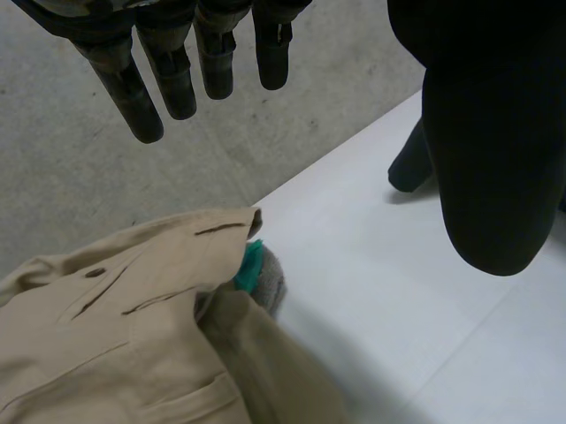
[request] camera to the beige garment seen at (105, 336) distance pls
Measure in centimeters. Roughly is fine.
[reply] Approx. 19 centimeters.
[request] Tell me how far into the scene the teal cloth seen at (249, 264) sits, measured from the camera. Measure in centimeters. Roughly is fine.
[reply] Approx. 35 centimeters.
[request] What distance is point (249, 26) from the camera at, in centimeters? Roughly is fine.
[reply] Approx. 68 centimeters.
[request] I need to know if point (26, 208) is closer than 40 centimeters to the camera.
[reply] No.
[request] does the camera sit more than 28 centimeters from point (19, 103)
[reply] Yes.
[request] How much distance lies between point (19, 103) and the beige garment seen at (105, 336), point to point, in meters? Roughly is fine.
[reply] Approx. 0.53 meters.
